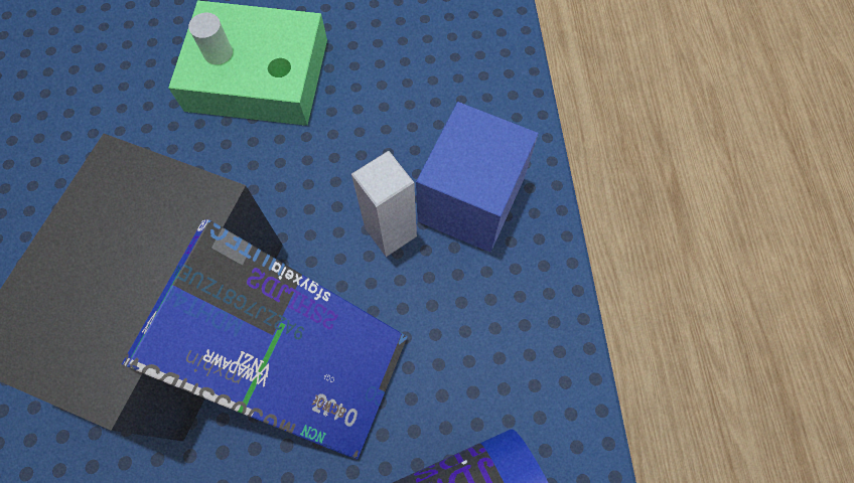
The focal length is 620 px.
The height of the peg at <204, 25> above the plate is 23 millimeters.
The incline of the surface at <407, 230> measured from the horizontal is 90°.
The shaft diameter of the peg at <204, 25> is 17 millimeters.
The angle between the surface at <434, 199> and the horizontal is 90°.
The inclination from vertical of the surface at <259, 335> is 46°.
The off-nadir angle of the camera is 21°.
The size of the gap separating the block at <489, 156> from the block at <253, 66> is 84 millimeters.
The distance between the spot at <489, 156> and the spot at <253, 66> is 148 millimeters.
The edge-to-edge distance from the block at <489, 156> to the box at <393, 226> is 5 millimeters.
